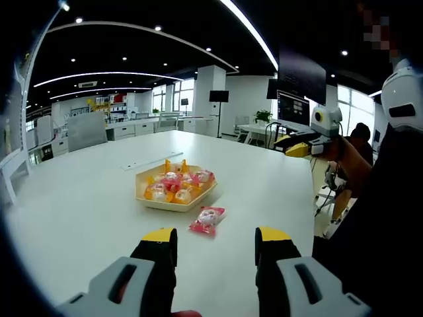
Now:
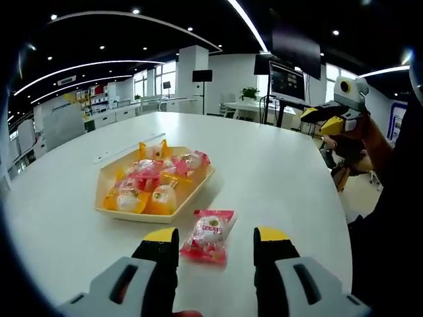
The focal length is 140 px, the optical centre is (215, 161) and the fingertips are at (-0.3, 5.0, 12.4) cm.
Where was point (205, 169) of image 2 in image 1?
[211, 182]
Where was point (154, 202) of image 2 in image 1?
[176, 198]
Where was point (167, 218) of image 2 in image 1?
[185, 206]
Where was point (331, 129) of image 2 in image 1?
[295, 152]
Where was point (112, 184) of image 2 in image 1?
[145, 185]
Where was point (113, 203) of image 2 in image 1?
[150, 195]
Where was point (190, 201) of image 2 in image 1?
[199, 200]
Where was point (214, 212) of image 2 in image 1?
[213, 208]
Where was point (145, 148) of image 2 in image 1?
[170, 164]
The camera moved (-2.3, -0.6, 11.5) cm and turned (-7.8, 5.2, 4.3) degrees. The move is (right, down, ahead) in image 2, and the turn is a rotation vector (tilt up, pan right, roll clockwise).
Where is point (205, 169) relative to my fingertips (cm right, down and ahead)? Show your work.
In image 1: (211, 182)
Lens distortion: small
Corrected for the turn = (211, 182) rotated by (7.8, -5.2, -4.3) degrees = (199, 164)
Disparity in x = 199 - 205 = -6 px, too small to triangulate
Depth ≈ 23.1 cm
Right of the camera = (x - centre x) * depth / focal length = (205 - 215) * 23.1 / 140 = -1.6 cm
Down from the camera = (y - centre y) * depth / focal length = (169 - 161) * 23.1 / 140 = 1.3 cm
From the fingertips = (right, down, depth) - fingertips = (-1.6, 1.3, 23.1) - (-0.3, 5.0, 12.4) = (-1.3, -3.7, 10.7) cm
Between the fingers? no
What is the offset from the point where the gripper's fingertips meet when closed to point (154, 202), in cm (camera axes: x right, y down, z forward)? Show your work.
In image 1: (176, 198)
Lens distortion: small
Corrected for the turn = (176, 198) rotated by (7.8, -5.2, -4.3) degrees = (165, 182)
Disparity in y = 182 - 202 = -20 px
Pixels from centre = 182 - 161 = 21 px
Depth = (focal length * move down - pixels from centre * move ahead) / disparity = (140 * (-0.6) - 21 * 11.5) / (-20) = (-84 - 241.5) / (-20) = -325.5 / (-20) = 16.3 cm
Right of the camera ≈ -8.0 cm
Down from the camera ≈ 5.3 cm
From the fingertips = (right, down, depth) - fingertips = (-8.0, 5.3, 16.3) - (-0.3, 5.0, 12.4) = (-7.7, 0.3, 3.9) cm
Between the fingers? no
